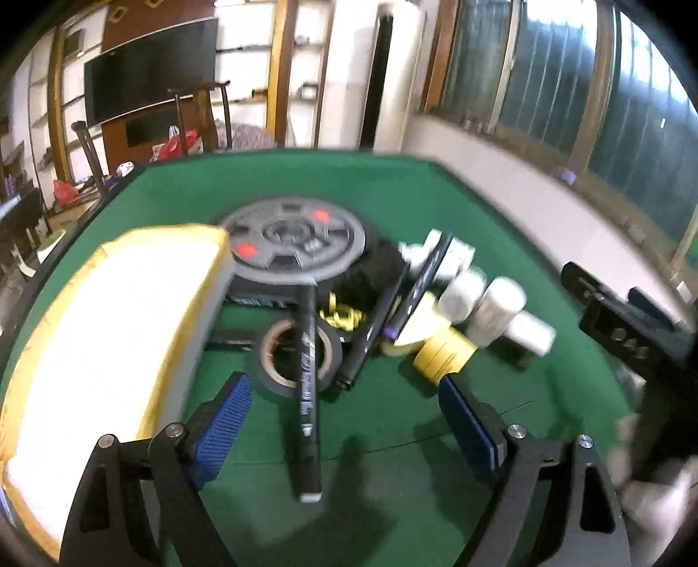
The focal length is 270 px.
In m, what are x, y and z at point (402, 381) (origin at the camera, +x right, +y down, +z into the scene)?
(0.046, 0.064, 0.203)

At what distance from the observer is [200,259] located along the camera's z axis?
19.4cm

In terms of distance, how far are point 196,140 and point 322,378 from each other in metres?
2.17

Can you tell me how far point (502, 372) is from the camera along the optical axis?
0.706 ft

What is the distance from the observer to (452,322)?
0.735 feet

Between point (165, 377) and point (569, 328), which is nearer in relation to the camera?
point (165, 377)

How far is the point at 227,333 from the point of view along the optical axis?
202 mm

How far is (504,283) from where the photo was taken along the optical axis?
209 millimetres

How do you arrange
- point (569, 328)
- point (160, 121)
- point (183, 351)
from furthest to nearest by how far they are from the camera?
point (160, 121)
point (569, 328)
point (183, 351)

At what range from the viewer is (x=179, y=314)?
0.533 ft

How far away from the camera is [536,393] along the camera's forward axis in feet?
0.65

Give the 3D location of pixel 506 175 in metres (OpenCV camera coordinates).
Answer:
(0.832, -0.649, 1.085)

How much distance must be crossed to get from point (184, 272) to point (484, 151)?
159.2cm

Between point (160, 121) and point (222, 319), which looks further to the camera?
point (160, 121)

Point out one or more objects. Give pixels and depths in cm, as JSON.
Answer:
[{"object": "yellow tape roll", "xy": [443, 353], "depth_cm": 18.5}, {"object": "black marker", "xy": [307, 384], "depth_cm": 15.8}]

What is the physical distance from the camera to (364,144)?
175.6cm

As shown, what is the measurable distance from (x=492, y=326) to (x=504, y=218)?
0.38 m

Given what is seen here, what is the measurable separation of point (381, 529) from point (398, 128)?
2.13 metres
